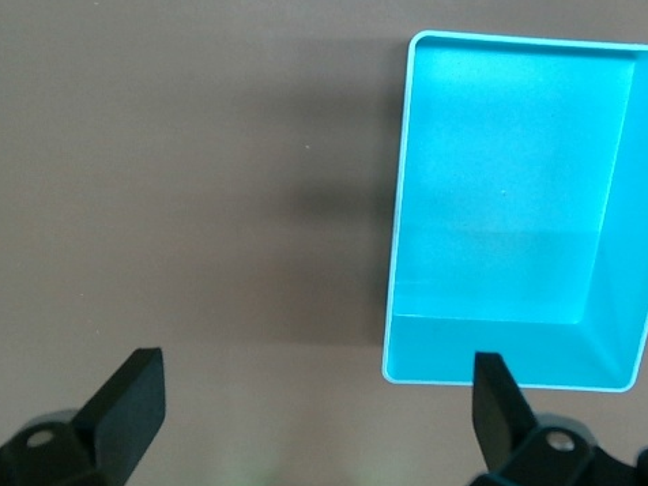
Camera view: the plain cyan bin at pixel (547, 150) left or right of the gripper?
right
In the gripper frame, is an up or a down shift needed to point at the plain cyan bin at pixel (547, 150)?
up
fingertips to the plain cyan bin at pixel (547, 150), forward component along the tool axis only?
roughly 37.2 cm
